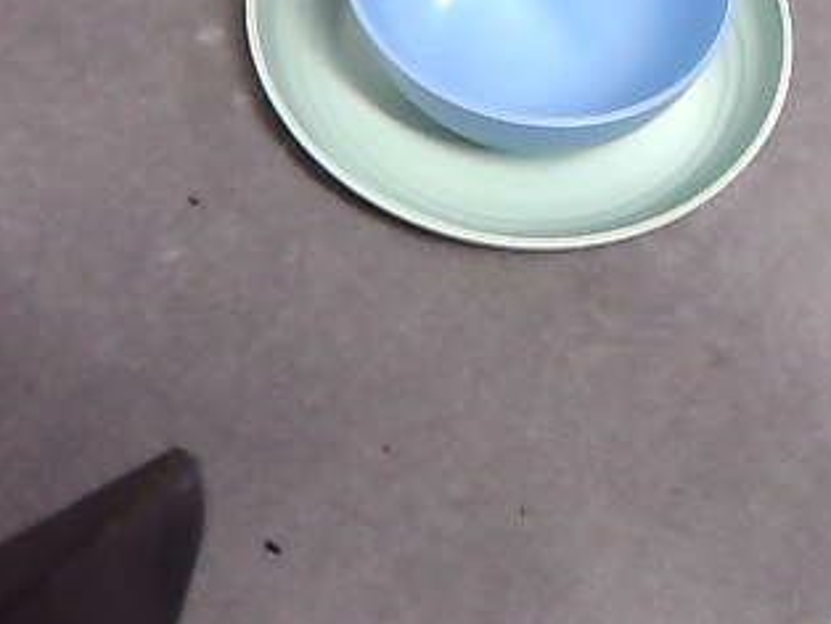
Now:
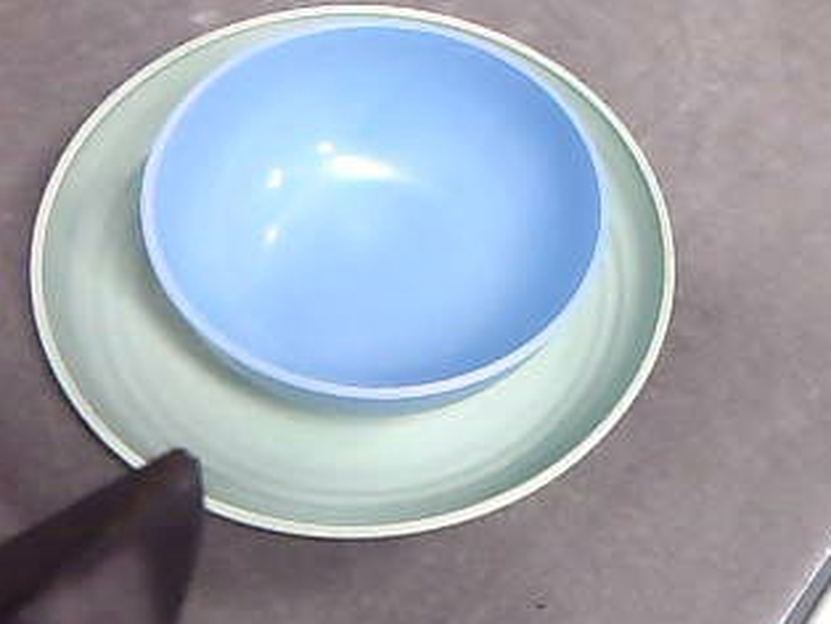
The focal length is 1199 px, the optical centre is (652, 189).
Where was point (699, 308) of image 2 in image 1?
[734, 316]
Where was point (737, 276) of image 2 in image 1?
[771, 278]
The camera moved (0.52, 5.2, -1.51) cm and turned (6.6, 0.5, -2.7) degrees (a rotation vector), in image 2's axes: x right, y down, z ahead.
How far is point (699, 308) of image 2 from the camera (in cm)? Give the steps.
Same point in image 1: (734, 316)
Lens distortion: small
Corrected for the turn = (734, 316) rotated by (-6.6, -0.5, 2.7) degrees = (715, 461)
Parallax in y = 461 - 308 = 153 px
Pixels from centre = 461 - 189 = 272 px
Depth = (focal length × move down - pixels from centre × move ahead) / parallax = (1199 × 5.2 - 272 × (-1.51)) / 153 = (6234.8 - (-410.72)) / 153 = 6645.52 / 153 = 43.4 cm
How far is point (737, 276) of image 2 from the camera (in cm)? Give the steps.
Same point in image 1: (771, 278)
Lens distortion: small
Corrected for the turn = (771, 278) rotated by (-6.6, -0.5, 2.7) degrees = (755, 424)
Parallax in y = 424 - 276 = 148 px
Pixels from centre = 424 - 189 = 235 px
Depth = (focal length × move down - pixels from centre × move ahead) / parallax = (1199 × 5.2 - 235 × (-1.51)) / 148 = (6234.8 - (-354.85)) / 148 = 6589.65 / 148 = 44.5 cm
